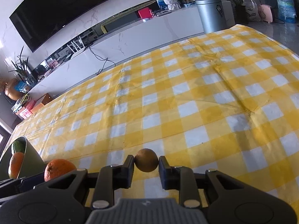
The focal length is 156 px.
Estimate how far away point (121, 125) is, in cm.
27.5
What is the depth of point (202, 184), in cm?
8.6
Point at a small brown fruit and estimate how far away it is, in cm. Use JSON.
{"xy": [146, 159], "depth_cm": 13.0}
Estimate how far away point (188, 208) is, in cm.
5.5
